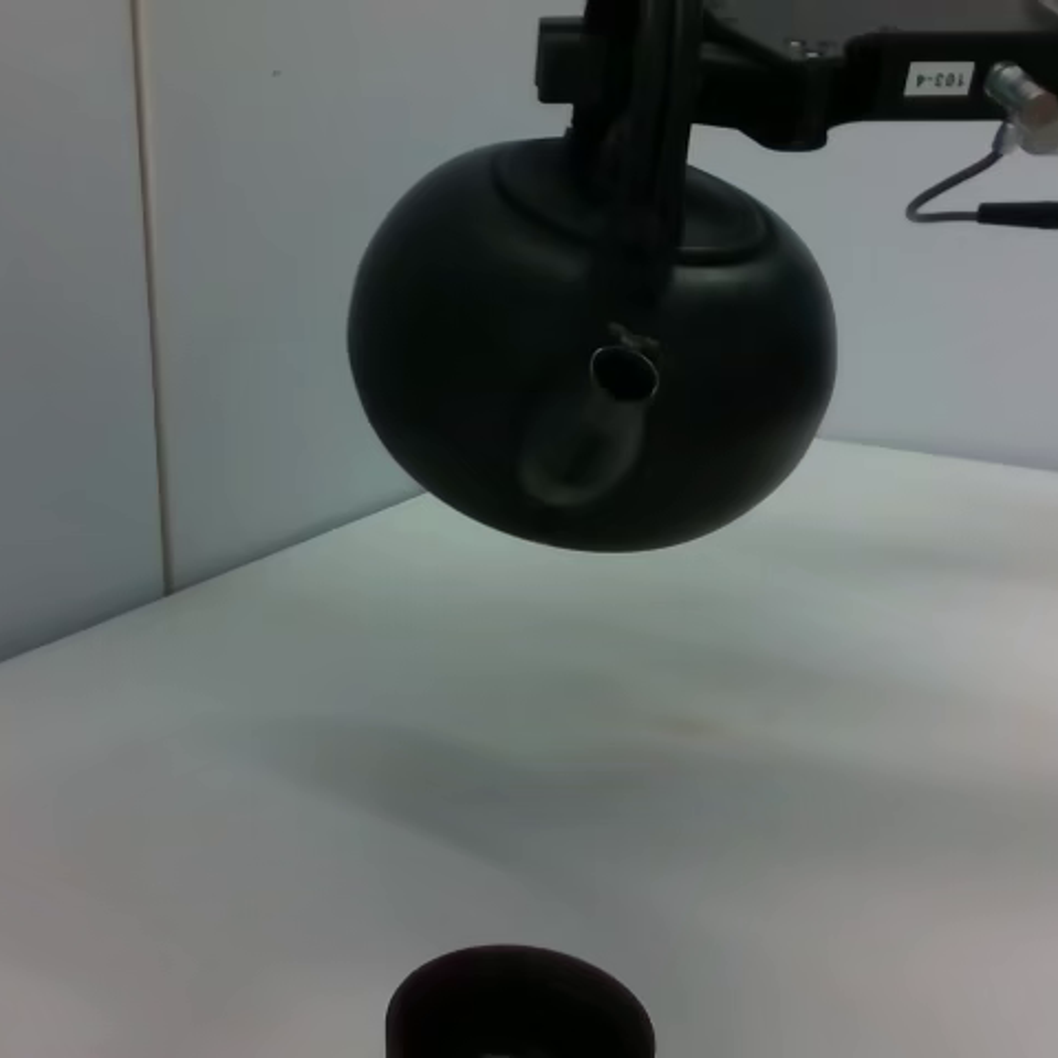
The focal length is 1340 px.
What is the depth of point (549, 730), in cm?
43.9
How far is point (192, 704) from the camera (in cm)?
46.5
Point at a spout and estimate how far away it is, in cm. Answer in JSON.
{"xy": [613, 395], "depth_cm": 29.4}
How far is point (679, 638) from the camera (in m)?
0.512
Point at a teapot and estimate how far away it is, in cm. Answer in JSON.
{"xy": [587, 355], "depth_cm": 29.4}
